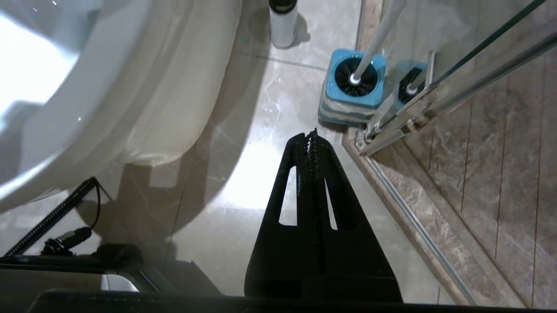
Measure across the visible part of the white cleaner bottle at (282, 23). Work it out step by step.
Real size ≈ 5.5 cm
Edge pixels: (270, 23), (296, 23)
Apparent size = 296 - 270 = 26 px
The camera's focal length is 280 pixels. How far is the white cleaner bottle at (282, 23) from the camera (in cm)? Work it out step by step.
Distance from the camera = focal length × real size / apparent size = 280 × 5.5 / 26 = 59.2 cm
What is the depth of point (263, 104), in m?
0.640
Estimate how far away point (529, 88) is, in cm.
62.6
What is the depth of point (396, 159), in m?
0.573
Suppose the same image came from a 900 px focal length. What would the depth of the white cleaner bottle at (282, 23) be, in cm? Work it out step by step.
Distance from the camera = focal length × real size / apparent size = 900 × 5.5 / 26 = 190.4 cm
